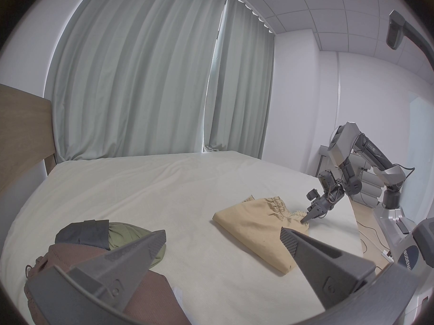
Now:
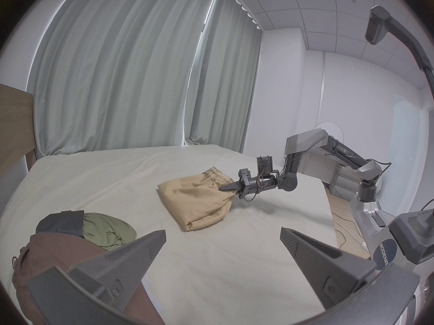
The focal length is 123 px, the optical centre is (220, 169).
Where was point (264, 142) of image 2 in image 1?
[283, 147]
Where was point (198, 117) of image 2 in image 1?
[217, 124]
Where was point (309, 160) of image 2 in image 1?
[329, 164]
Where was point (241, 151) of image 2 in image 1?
[259, 157]
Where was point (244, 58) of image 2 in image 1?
[259, 63]
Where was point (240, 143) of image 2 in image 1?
[259, 149]
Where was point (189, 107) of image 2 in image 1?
[209, 114]
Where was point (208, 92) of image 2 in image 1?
[226, 98]
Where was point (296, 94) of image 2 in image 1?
[314, 96]
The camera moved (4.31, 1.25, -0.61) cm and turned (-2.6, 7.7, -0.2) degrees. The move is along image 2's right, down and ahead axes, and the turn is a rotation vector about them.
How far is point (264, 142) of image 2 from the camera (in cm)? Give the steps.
In image 1: (283, 147)
Lens distortion: too large to triangulate
Depth ~ 216.4 cm
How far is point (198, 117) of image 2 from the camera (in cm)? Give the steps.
In image 1: (217, 124)
Lens distortion: small
Without the rotation = (217, 124) rotated by (2.6, -7.7, 0.2) degrees = (200, 117)
Disparity in x = 200 - 198 = 2 px, too small to triangulate
Depth ~ 143.0 cm
